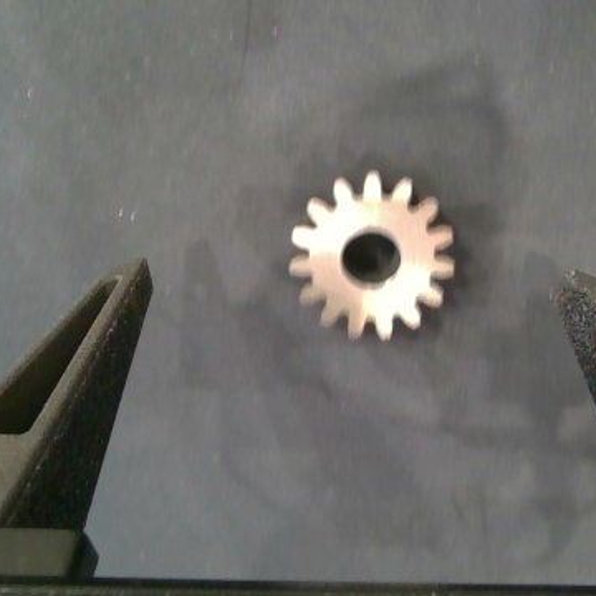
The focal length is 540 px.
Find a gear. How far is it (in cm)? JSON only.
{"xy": [370, 264], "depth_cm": 15.3}
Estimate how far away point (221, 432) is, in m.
0.182
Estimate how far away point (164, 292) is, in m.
0.169
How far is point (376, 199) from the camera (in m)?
0.139
